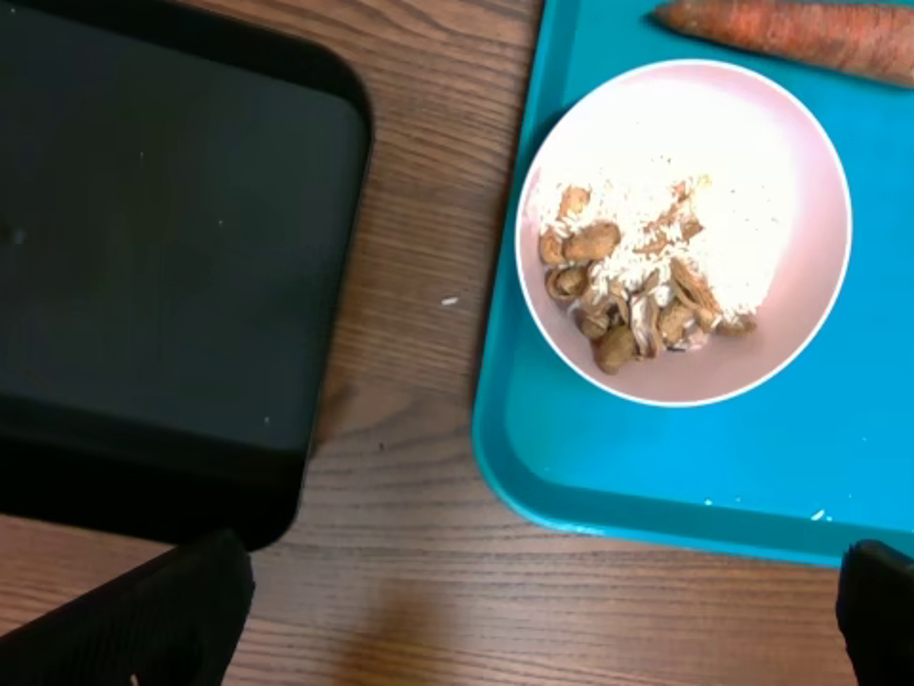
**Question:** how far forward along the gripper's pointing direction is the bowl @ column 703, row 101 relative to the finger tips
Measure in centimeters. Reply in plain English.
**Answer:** The forward offset of the bowl from the gripper's fingertips along the gripper's axis is 16.3 centimeters.

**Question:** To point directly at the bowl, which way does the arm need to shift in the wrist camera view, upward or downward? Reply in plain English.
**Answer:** In image space, the end effector points at the bowl after moving up.

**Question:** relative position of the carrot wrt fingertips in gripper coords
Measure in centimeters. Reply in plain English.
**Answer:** In gripper coordinates, the offset from the fingertips to the carrot is 13.6 centimeters to the right, 7.2 centimeters up and 18.5 centimeters forward.

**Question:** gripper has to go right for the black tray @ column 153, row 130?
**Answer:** Nope

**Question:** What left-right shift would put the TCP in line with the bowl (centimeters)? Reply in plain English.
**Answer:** The left/right displacement of the bowl relative to the tool tip is 5.6 centimeters to the right.

